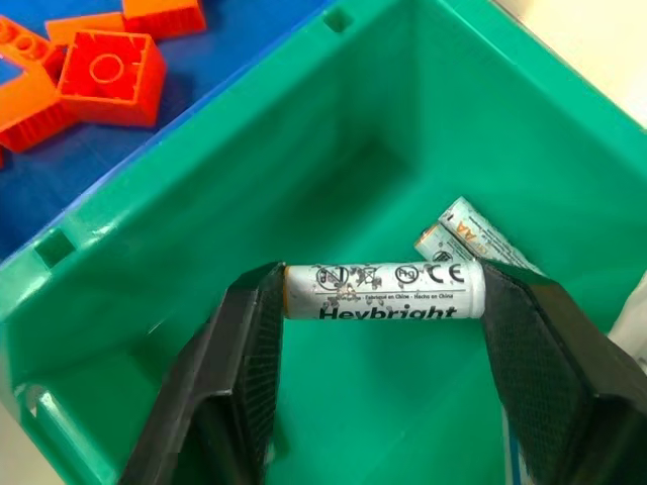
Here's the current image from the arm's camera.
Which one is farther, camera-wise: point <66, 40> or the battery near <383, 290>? Point <66, 40>.
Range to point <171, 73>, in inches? Around 6.9 inches.
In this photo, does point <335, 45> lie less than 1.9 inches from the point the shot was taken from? No.
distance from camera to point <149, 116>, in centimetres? Around 16.4 centimetres.
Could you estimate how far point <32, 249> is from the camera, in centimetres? Around 8.4 centimetres.
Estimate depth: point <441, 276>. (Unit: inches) Around 3.8 inches.
